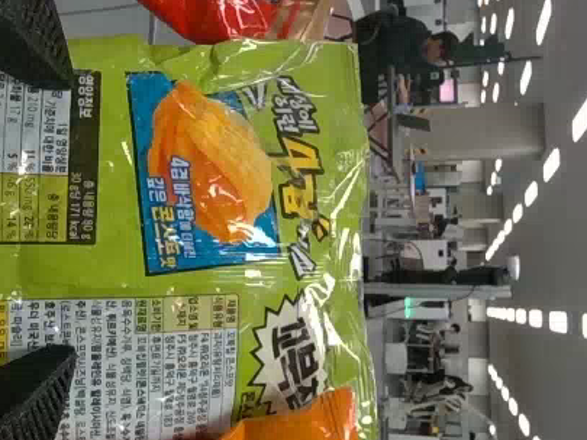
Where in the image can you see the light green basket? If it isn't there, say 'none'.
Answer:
none
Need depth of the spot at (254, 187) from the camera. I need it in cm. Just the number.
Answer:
20.6
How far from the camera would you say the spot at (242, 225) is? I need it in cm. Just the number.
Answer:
20.3
